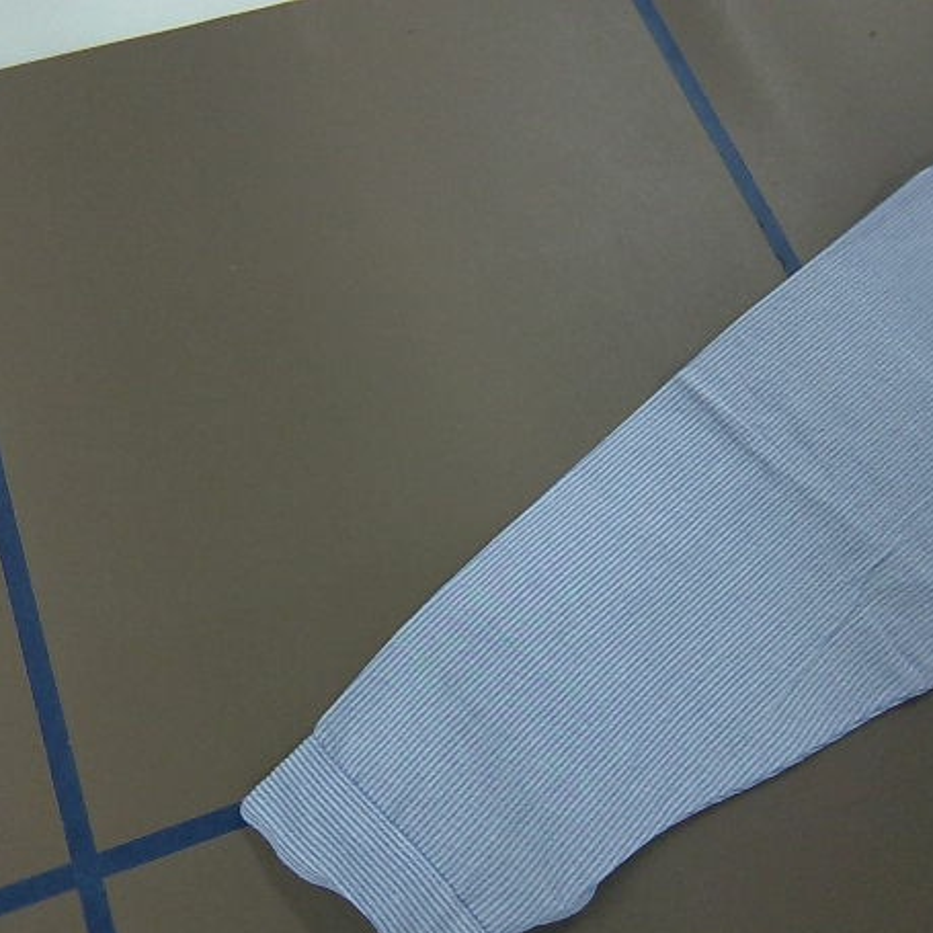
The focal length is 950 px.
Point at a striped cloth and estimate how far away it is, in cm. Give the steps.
Position in the image: (808, 530)
Edges: (623, 424), (864, 720)
Apparent span = sqrt((864 - 623)^2 + (720 - 424)^2) = 382 px
True span: about 16.4 cm
Distance = focal length * true span / apparent span = 950 * 16.4 / 382 = 40.8 cm
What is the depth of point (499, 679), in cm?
40.2
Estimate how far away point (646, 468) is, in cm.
44.0
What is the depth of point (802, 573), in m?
0.428
